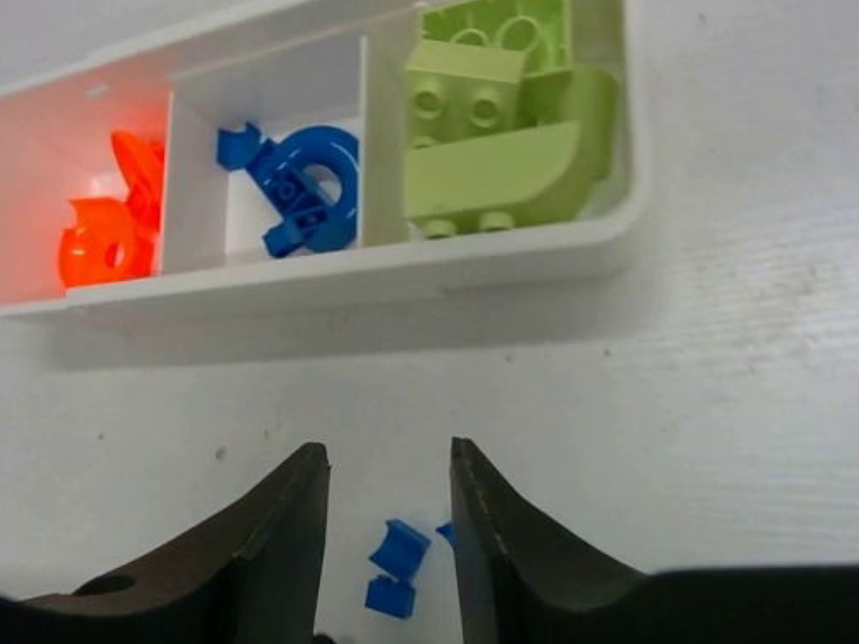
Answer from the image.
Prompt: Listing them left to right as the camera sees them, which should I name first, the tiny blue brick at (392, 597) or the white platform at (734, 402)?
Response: the tiny blue brick

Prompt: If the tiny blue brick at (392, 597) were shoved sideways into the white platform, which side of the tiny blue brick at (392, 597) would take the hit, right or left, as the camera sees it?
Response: right

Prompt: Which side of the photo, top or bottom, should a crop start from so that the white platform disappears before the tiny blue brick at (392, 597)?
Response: top

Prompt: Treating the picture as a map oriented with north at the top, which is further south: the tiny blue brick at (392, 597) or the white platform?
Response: the tiny blue brick

